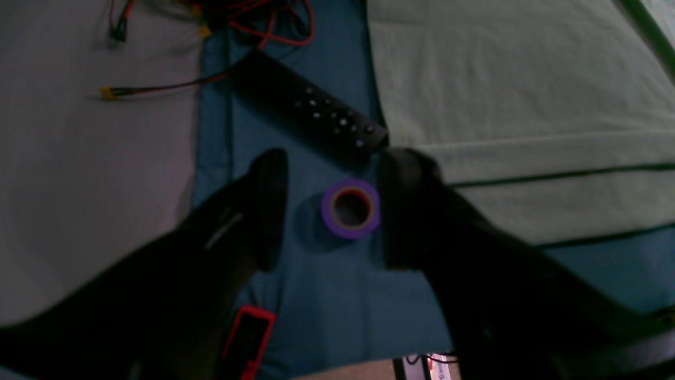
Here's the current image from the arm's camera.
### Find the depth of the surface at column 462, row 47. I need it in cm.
29.9

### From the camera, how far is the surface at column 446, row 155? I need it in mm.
266

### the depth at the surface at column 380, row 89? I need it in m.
0.279

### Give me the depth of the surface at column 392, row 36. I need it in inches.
11.6

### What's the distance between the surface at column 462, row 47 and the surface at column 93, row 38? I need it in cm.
37.6

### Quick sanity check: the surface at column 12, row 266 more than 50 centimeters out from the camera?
no

